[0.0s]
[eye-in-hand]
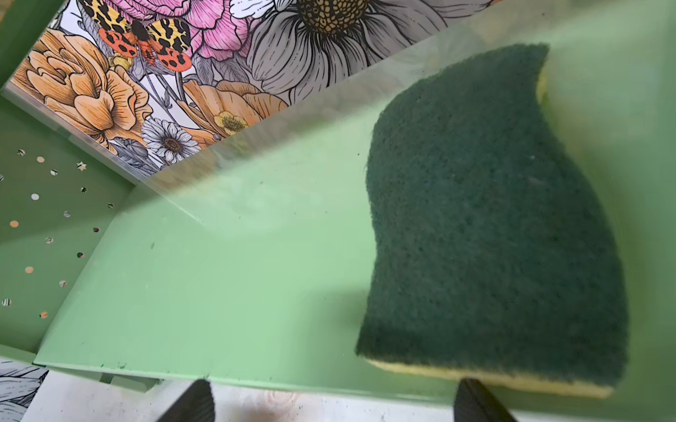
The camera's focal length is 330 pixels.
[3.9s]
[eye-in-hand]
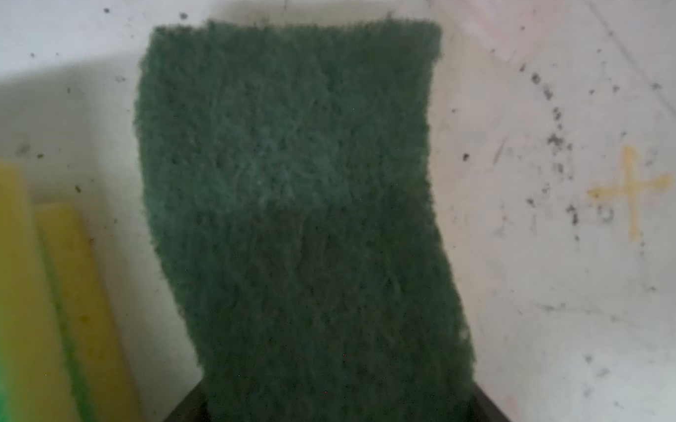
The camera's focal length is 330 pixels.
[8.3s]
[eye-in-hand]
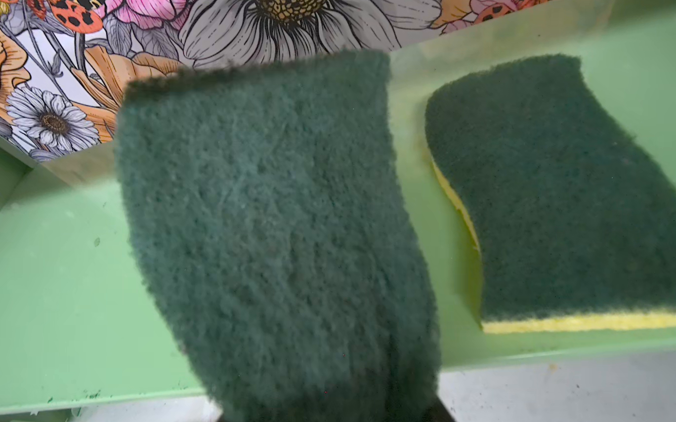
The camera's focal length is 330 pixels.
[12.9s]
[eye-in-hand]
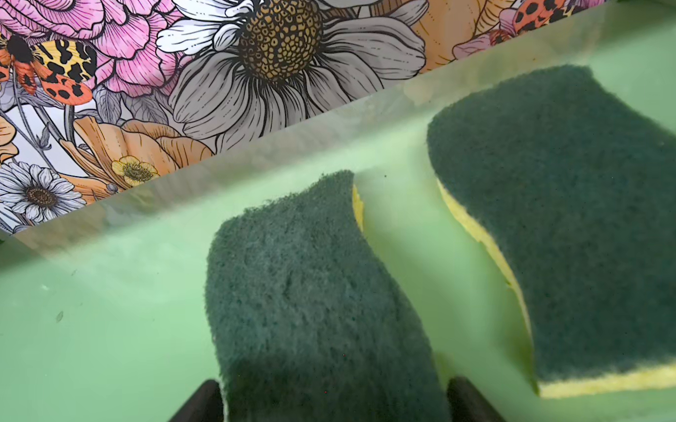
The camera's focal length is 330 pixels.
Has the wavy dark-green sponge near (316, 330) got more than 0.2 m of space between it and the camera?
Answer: no
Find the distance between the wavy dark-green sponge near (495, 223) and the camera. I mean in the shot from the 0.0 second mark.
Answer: 0.093 m, roughly.
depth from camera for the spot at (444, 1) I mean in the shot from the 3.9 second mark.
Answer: 0.097 m.
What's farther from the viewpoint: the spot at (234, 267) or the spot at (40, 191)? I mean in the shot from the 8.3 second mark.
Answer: Probably the spot at (40, 191).
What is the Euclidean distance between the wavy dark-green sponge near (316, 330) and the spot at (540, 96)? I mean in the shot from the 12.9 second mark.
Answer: approx 0.118 m
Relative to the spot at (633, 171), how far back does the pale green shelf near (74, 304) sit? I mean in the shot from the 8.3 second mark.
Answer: The gap is 0.083 m.
